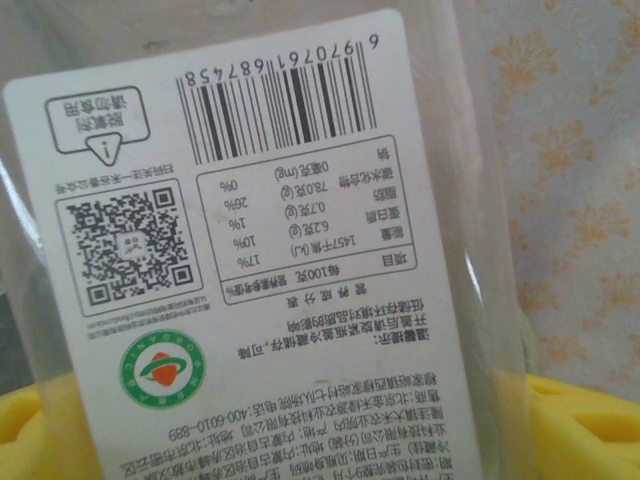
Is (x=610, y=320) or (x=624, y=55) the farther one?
(x=610, y=320)

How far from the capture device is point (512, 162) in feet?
1.34

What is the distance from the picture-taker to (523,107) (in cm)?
37.3

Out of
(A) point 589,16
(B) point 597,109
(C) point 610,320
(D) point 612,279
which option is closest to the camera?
(A) point 589,16

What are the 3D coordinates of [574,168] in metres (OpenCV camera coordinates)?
(0.249, -0.068, 0.385)

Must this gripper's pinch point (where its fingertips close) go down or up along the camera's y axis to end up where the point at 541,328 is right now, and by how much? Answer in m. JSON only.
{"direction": "down", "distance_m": 0.086}

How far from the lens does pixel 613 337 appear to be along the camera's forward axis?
476mm

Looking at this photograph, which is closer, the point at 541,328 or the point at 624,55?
the point at 624,55

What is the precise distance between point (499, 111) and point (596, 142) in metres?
0.09

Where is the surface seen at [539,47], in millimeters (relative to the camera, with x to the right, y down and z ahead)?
(190, -167, 341)

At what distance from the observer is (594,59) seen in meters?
0.33

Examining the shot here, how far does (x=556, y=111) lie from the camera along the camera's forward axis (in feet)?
1.20

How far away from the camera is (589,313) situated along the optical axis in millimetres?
471

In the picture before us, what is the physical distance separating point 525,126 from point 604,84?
0.225 ft

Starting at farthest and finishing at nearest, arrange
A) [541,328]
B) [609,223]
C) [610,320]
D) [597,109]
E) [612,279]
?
[541,328] > [610,320] > [612,279] > [609,223] > [597,109]

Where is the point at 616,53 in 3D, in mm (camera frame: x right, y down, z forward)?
(243, -153, 323)

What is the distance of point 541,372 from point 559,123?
36.0 cm

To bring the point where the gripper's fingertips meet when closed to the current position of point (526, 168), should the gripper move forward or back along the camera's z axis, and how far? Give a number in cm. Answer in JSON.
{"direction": "forward", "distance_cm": 31.2}

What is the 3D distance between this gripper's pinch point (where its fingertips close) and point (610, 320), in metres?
0.51

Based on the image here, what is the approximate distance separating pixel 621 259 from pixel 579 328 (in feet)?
0.38

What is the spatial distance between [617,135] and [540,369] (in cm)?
33.8

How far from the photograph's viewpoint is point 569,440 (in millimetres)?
60

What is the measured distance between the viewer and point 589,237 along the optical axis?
0.42m

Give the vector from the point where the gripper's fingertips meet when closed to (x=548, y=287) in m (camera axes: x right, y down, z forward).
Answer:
(0.273, 0.027, 0.380)

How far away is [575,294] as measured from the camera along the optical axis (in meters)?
0.46

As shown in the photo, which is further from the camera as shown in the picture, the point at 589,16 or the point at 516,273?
the point at 516,273
